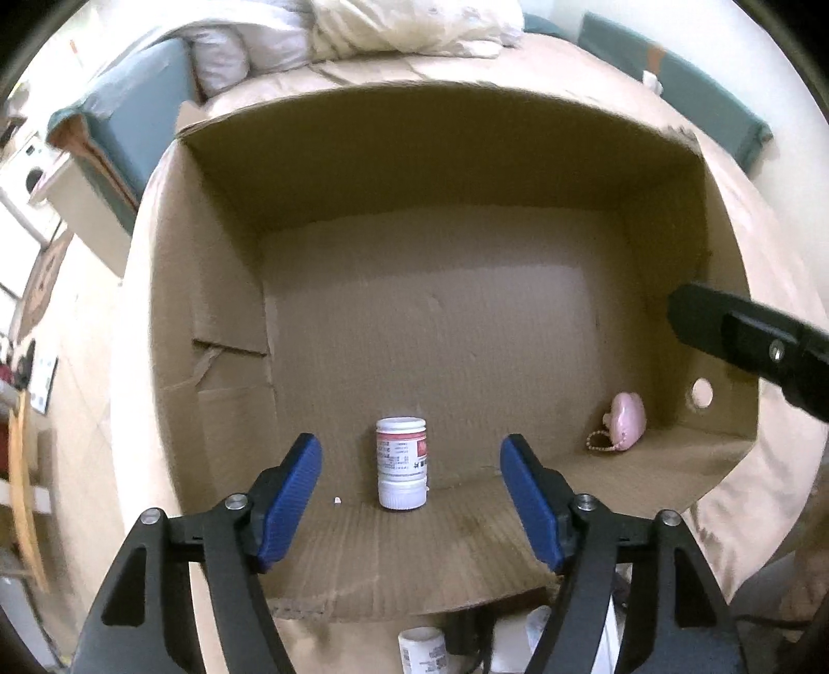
Input: How wide is the white pill bottle, so I know how far to open the claw? Reply in plain English.
Output: 2.5cm wide.
Input: Which of the white pill bottle or the cardboard box is the shorter distance from the camera? Reply in plain English.
Output: The white pill bottle, I think.
Input: What's the depth to the pink heart-shaped charm? Reply in plain English.
Output: I'd say 16.3cm.
